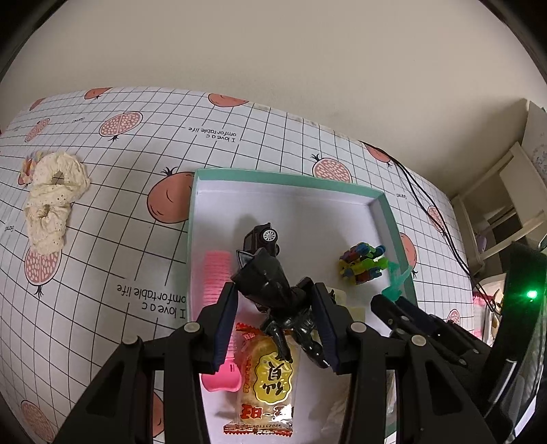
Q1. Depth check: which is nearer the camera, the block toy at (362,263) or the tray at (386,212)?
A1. the block toy

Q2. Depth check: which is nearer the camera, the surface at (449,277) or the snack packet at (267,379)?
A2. the snack packet at (267,379)

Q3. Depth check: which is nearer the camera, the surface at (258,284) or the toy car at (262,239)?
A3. the surface at (258,284)

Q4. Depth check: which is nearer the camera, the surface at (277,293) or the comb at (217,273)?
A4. the surface at (277,293)

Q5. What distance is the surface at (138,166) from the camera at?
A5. 19.8 cm

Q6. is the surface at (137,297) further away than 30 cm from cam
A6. no

